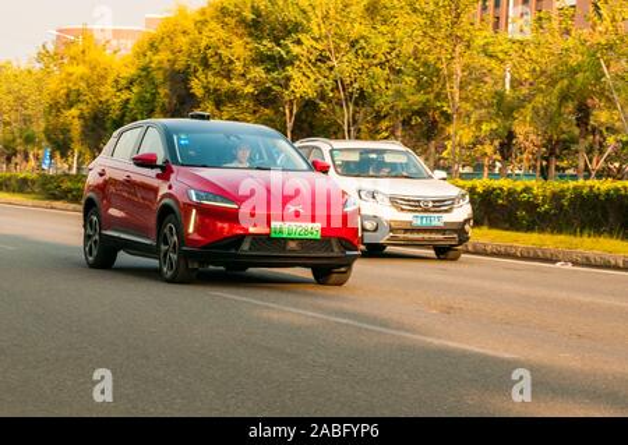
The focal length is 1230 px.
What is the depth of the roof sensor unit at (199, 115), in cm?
1443.0
